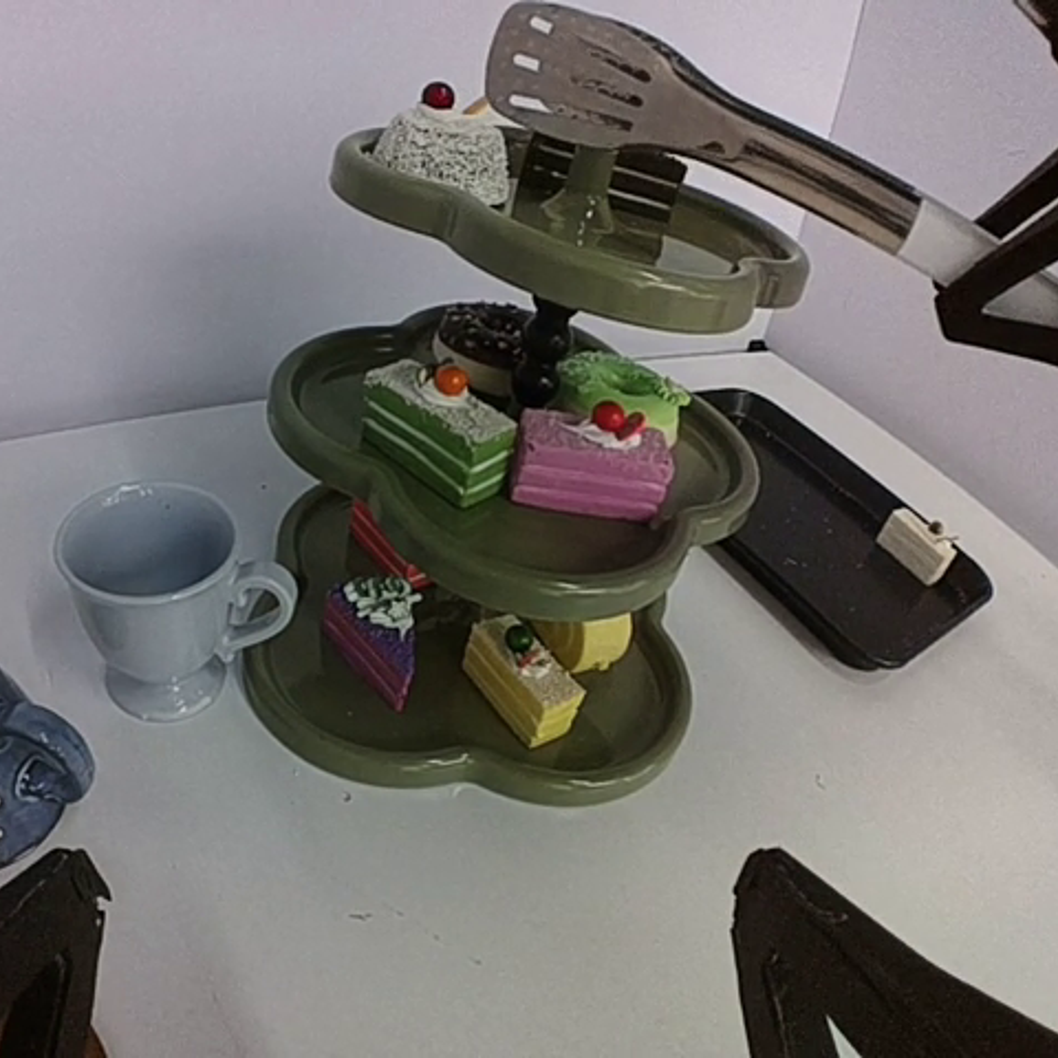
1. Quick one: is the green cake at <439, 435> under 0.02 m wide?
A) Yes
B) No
B
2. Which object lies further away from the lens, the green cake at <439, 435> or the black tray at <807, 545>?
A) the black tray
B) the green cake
A
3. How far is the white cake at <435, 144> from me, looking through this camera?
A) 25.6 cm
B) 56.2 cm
A
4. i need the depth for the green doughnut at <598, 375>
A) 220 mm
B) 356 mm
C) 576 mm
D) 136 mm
B
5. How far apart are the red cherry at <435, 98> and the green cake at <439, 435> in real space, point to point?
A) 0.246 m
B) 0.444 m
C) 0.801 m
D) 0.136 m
D
